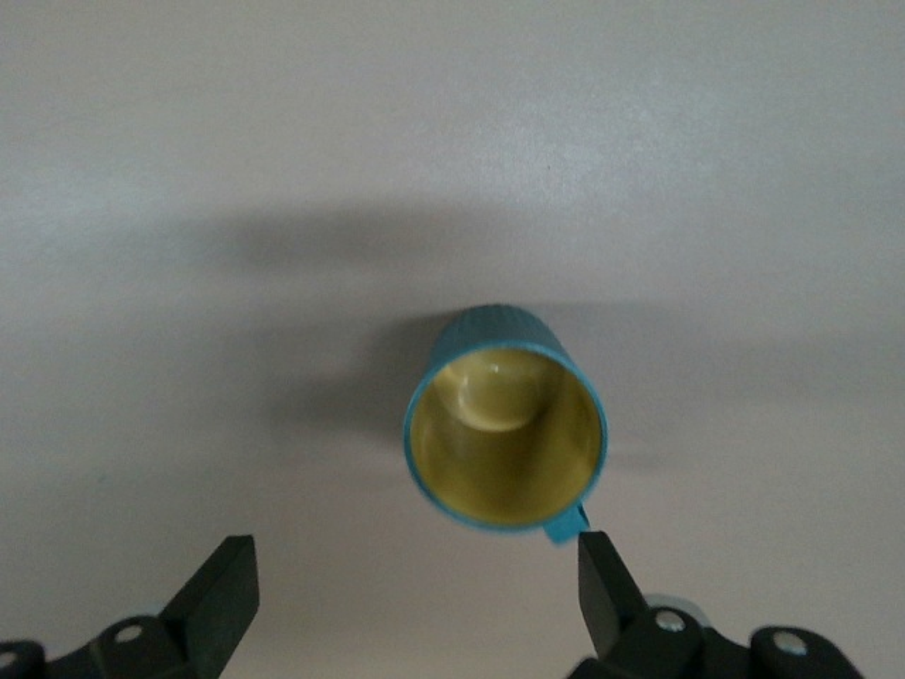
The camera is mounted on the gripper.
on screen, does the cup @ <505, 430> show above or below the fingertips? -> The cup @ <505, 430> appears above the fingertips in the image.
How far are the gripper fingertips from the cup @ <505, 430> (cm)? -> About 15.3 cm from the cup @ <505, 430>.
